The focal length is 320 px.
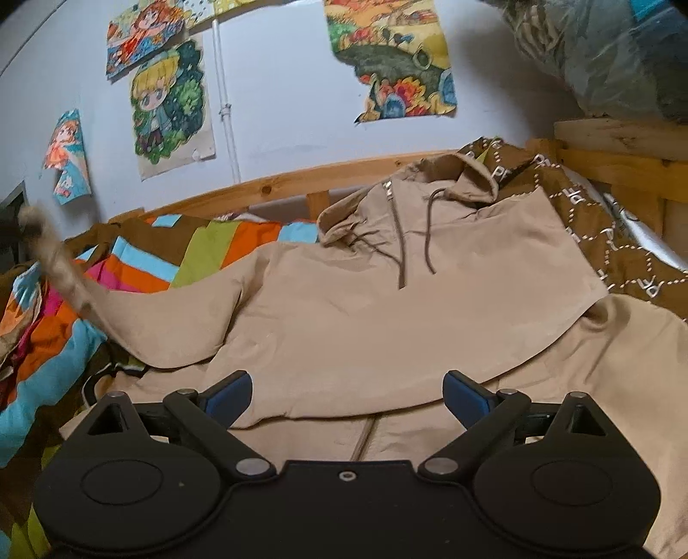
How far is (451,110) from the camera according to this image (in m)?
0.607

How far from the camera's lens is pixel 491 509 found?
0.041 meters

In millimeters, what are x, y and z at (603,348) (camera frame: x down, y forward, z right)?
(43, 202, 212)

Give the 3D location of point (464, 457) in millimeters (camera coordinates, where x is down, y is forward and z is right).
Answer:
(34, 57, 24)

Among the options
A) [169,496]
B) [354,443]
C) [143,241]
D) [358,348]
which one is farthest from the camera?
[143,241]

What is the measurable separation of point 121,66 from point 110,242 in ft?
1.979

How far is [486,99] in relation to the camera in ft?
1.912

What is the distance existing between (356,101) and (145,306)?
0.596 meters

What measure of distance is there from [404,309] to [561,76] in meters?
0.509

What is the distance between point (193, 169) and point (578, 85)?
0.857m

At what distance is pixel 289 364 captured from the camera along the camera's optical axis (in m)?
0.349

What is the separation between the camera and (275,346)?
15.05 inches

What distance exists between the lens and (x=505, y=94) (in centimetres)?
56.9

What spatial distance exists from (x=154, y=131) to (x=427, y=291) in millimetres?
804

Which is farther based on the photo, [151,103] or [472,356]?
[151,103]

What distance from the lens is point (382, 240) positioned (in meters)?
0.480

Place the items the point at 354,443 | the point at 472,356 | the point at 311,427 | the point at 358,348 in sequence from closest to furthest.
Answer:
the point at 354,443 → the point at 311,427 → the point at 472,356 → the point at 358,348

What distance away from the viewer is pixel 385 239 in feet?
1.567

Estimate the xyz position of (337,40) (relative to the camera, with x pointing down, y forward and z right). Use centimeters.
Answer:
(-58.4, 55.7, -2.6)

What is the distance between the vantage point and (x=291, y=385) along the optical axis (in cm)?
31.5

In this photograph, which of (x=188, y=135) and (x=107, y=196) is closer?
(x=188, y=135)

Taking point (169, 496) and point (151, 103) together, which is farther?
point (151, 103)

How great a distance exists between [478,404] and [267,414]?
0.746ft
